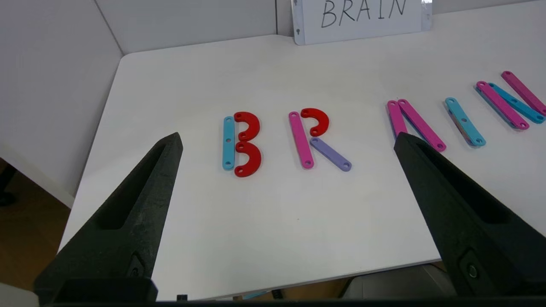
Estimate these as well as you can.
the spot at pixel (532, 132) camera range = 46 cm
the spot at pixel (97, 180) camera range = 46 cm
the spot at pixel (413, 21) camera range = 66 cm
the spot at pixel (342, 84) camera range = 56 cm
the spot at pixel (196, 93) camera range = 57 cm
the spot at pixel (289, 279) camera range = 35 cm
